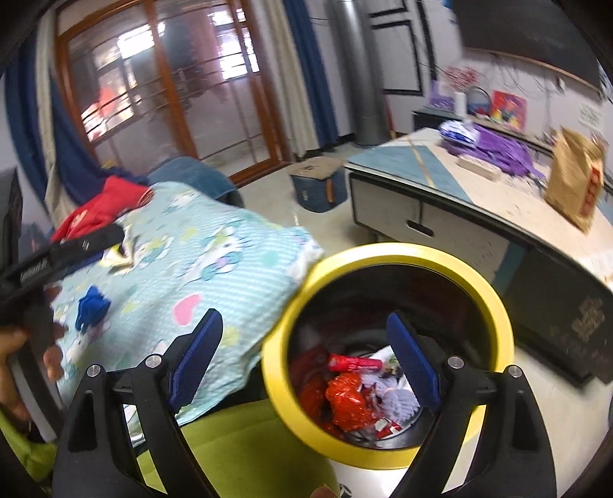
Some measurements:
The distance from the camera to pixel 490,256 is 496 millimetres.
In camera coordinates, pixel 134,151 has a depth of 1397 millimetres.
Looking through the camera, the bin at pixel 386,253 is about 304 millimetres away.
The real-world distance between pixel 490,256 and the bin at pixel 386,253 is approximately 442 millimetres.
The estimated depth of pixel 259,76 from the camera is 1698 millimetres.
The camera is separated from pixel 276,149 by 2164 millimetres.
